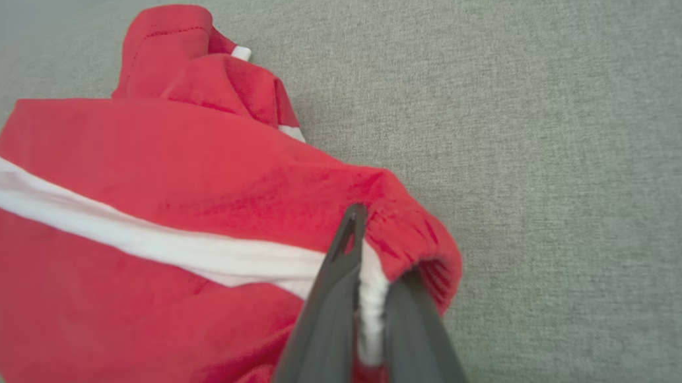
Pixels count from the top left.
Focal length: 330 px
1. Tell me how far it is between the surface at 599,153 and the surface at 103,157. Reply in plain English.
The real-world distance between the surface at 599,153 and the surface at 103,157 is approximately 20.6 cm.
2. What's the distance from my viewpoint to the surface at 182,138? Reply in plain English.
The surface at 182,138 sits 12.7 cm from the camera.
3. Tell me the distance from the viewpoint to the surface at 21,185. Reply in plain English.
Along the camera's viewing axis, the surface at 21,185 is 16.5 cm out.
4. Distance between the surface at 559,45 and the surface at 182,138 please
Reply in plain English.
Taking depth into account, the surface at 559,45 and the surface at 182,138 are 17.0 cm apart.
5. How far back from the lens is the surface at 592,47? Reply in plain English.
The photo places the surface at 592,47 at a depth of 13.8 cm.
